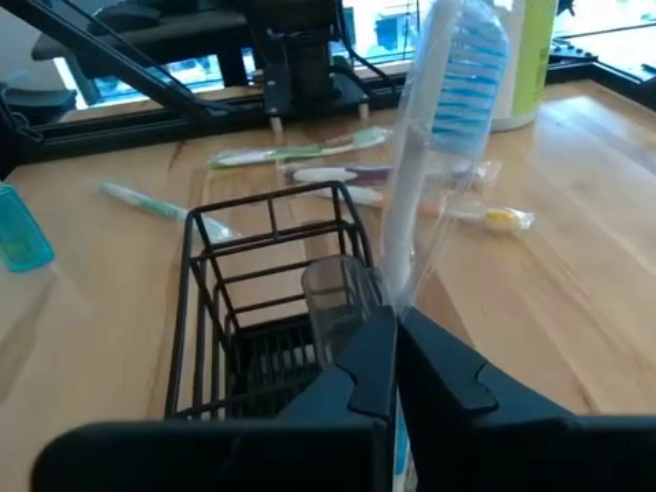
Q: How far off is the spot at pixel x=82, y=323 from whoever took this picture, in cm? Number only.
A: 31.3
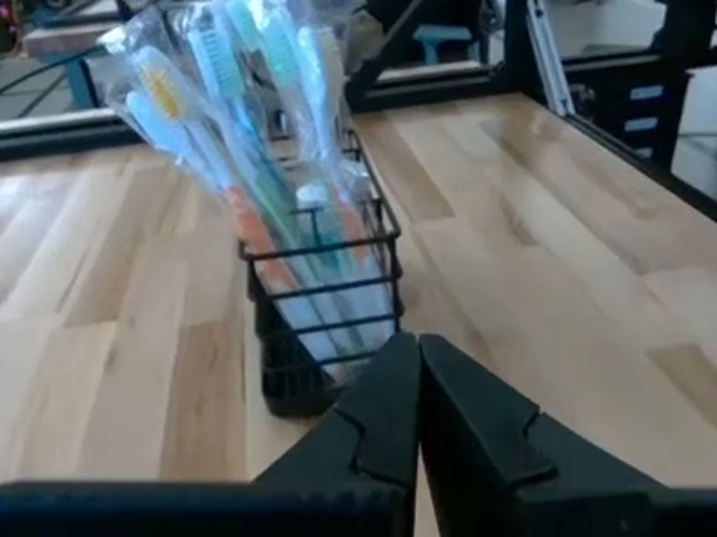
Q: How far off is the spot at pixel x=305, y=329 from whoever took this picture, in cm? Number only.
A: 29.0
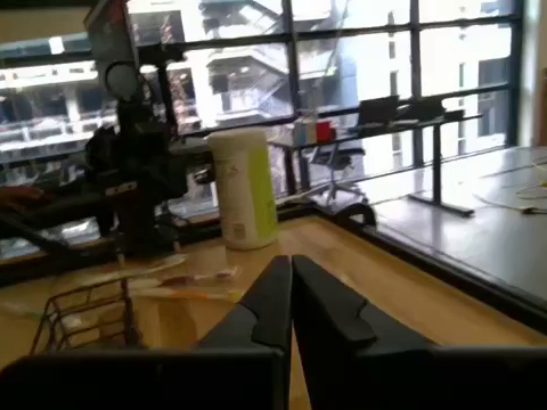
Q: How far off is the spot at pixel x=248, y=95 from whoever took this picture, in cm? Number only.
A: 366.9
